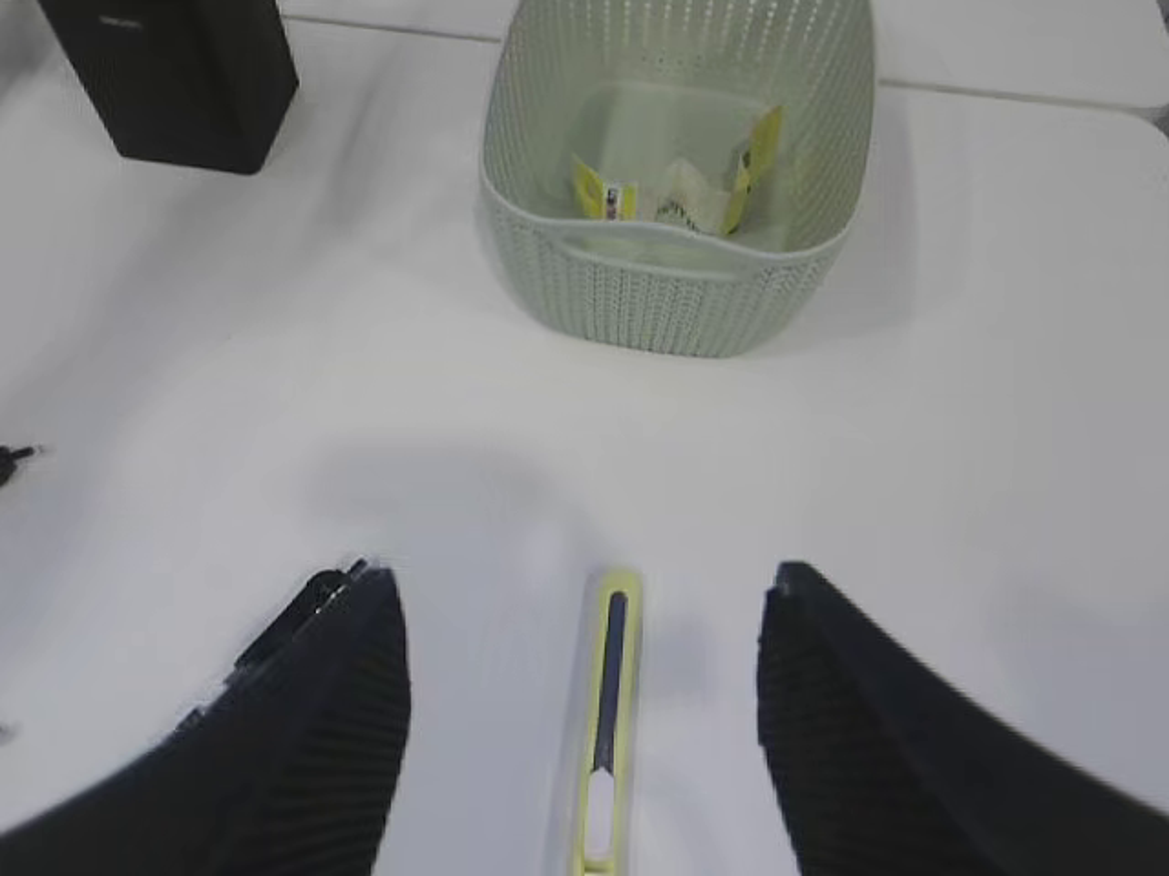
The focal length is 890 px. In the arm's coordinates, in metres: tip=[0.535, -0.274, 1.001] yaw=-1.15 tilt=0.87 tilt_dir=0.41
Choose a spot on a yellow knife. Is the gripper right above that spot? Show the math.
Yellow knife: at (607, 714)
Where the gripper would land: (557, 743)
Gap right in the picture ~ 0.018 m
Gap up in the picture ~ 0.008 m
Picture right, in the arm's axes = (cos(yaw), sin(yaw)) = (cos(-1.15), sin(-1.15)) = (0.408, -0.913)
Picture up, in the arm's axes = (-sin(yaw), cos(yaw)) = (0.913, 0.408)
Move = gap right * picture right + gap up * picture up = 0.018 * (0.408, -0.913) + 0.008 * (0.913, 0.408) = (0.015, -0.013) m
Goal = tip + move = (0.535, -0.274) + (0.015, -0.013) = (0.550, -0.287) m
Distance to move = sqrt(0.015**2 + (-0.013)**2) = 0.01985 m
Lined up (within 0.02 m)? 0.01985 < 0.02, so yes
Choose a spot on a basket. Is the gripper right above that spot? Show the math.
Basket: at (676, 274)
Where the gripper would land: (557, 743)
Gap right in the picture ~ 0.045 m
Gap up in the picture ~ 0.159 m
Picture right, in the arm's axes = (cos(yaw), sin(yaw)) = (cos(-1.15), sin(-1.15)) = (0.408, -0.913)
Picture up, in the arm's axes = (-sin(yaw), cos(yaw)) = (0.913, 0.408)
Move = gap right * picture right + gap up * picture up = 0.045 * (0.408, -0.913) + 0.159 * (0.913, 0.408) = (0.164, 0.024) m
Goal = tip + move = (0.535, -0.274) + (0.164, 0.024) = (0.699, -0.250) m
Distance to move = sqrt(0.164**2 + 0.024**2) = 0.166 m
Lined up (within 0.02 m)? 0.166 >= 0.02, so no
